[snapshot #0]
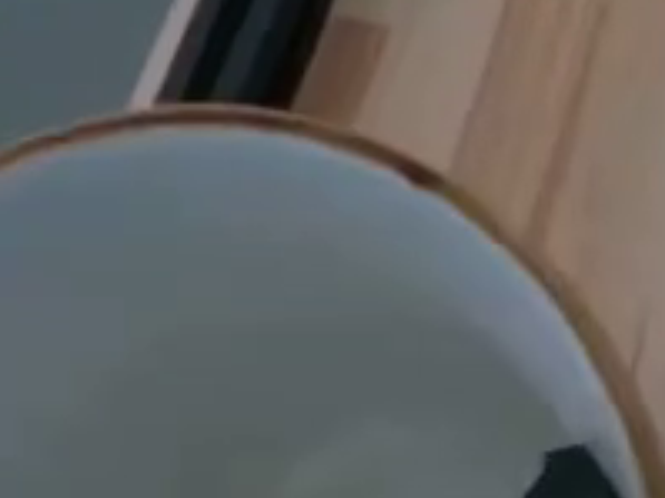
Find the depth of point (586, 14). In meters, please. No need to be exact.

0.24

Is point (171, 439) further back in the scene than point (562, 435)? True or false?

True

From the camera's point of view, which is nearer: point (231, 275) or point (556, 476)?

point (556, 476)

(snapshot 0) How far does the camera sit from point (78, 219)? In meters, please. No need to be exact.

0.12

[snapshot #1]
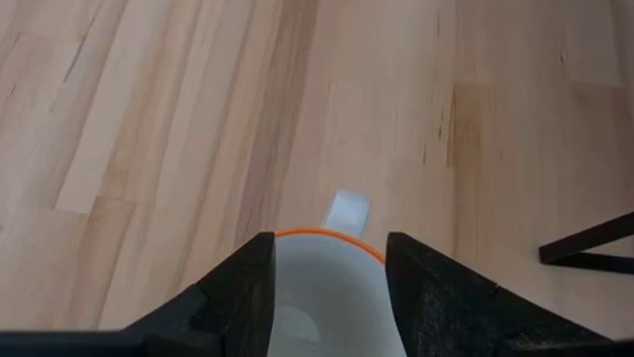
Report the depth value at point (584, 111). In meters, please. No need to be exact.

0.33

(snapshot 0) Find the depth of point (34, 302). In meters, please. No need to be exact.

0.13

